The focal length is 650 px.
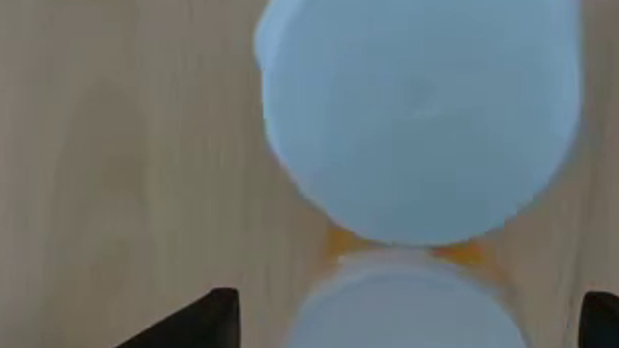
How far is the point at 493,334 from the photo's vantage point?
3.98 inches

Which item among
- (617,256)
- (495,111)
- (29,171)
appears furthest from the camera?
(617,256)

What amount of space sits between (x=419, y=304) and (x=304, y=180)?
3.2 cm

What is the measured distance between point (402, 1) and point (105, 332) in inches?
5.99

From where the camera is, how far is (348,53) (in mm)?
78

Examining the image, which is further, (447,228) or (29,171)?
(29,171)

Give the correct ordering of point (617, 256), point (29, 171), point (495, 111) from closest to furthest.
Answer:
point (495, 111)
point (29, 171)
point (617, 256)

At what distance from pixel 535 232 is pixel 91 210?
12.0 cm

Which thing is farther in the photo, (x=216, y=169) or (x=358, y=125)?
(x=216, y=169)

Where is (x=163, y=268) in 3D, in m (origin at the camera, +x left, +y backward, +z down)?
(0.040, -0.185, 0.027)

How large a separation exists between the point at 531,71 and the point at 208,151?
11.2cm

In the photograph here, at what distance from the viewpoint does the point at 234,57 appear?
6.53 inches

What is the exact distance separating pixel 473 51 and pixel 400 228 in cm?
2.4

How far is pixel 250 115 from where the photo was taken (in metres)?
0.17

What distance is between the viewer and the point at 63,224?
0.19 m

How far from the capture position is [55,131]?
0.18 m

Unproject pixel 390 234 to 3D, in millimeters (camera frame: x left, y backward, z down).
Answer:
(-11, -84, 8)

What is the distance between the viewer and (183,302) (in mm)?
187

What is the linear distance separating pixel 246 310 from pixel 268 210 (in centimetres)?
3.1

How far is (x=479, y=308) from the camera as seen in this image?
0.10 metres

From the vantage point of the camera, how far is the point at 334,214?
0.275 feet

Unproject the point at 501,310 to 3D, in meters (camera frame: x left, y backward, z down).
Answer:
(-0.031, -0.100, 0.022)

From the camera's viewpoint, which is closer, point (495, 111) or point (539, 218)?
point (495, 111)
